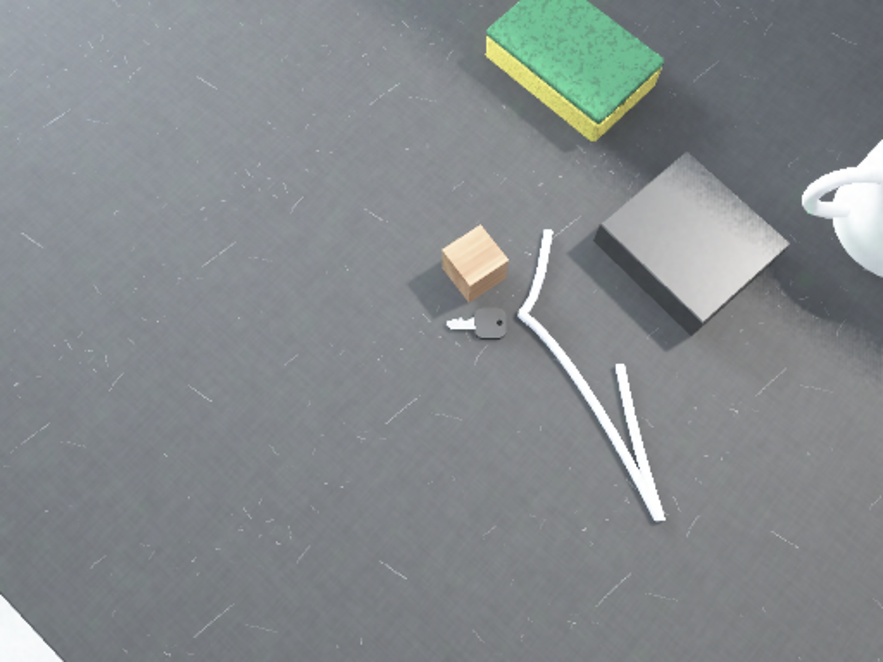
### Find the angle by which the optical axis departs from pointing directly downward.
19 degrees

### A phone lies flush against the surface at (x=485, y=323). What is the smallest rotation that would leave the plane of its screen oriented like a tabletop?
0 degrees

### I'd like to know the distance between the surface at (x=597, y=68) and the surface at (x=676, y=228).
13.0 centimetres

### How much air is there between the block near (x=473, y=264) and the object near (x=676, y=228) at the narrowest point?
6.6 centimetres

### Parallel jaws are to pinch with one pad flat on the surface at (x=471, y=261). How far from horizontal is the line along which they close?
90 degrees

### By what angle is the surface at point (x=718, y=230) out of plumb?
90 degrees

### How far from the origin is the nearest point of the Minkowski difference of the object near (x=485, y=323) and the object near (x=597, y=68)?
14.4 centimetres

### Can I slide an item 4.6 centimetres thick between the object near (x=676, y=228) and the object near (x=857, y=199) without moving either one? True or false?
false

